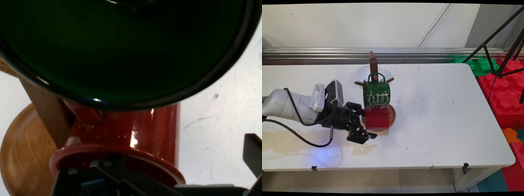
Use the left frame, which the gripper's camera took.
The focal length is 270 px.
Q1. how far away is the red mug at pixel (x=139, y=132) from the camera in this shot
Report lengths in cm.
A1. 17.2 centimetres

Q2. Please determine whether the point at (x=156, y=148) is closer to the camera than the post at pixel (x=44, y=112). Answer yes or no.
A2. yes

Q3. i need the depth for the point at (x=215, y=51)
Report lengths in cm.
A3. 9.2 centimetres

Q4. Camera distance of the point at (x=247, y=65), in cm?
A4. 36.6 centimetres

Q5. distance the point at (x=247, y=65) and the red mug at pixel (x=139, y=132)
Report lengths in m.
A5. 0.257 metres

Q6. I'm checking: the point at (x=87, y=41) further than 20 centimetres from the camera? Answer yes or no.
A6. no

